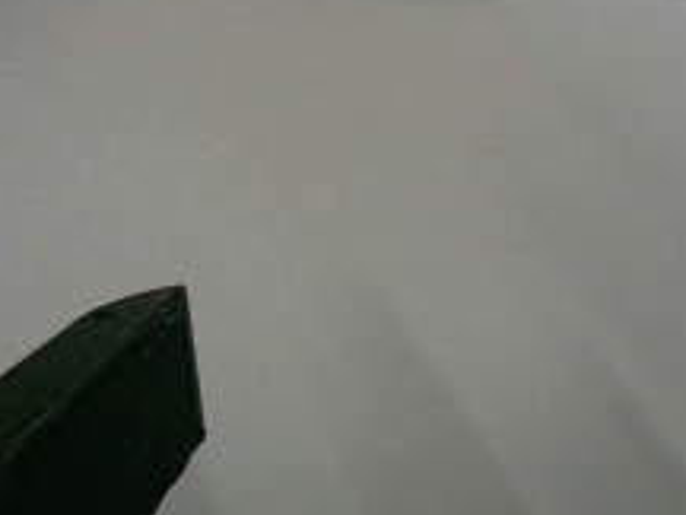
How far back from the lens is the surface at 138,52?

Its depth is about 18.4 cm.

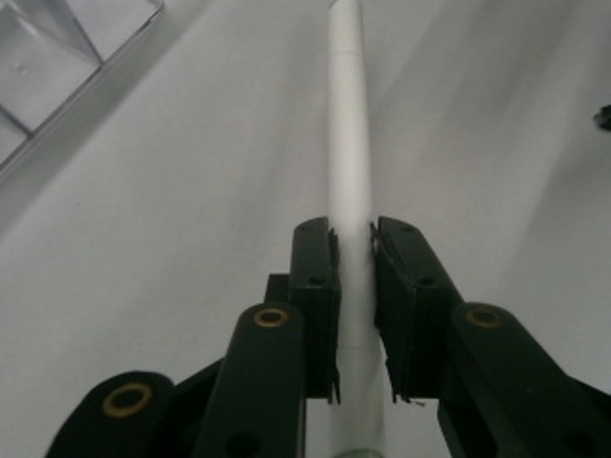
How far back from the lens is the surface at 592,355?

Its depth is about 14.5 cm.

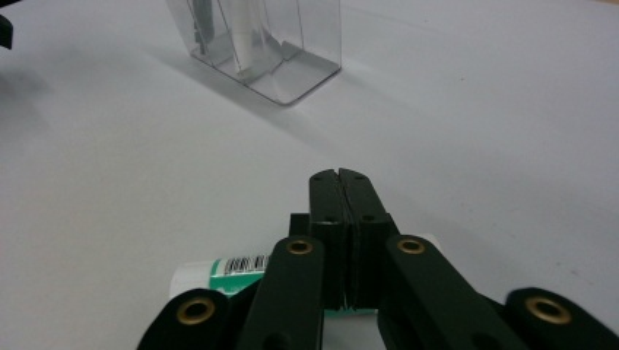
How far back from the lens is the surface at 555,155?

Its depth is about 15.8 cm.

